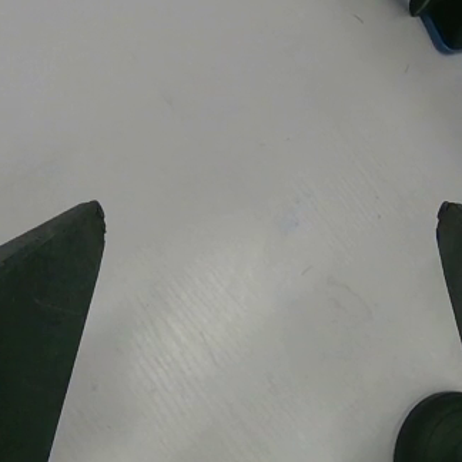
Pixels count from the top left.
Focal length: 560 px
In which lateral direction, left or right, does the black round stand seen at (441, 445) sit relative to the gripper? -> Right
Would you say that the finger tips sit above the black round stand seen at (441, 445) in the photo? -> Yes
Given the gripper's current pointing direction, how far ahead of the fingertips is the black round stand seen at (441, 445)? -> 0.009 m
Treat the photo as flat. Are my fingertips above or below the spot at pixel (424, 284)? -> Above
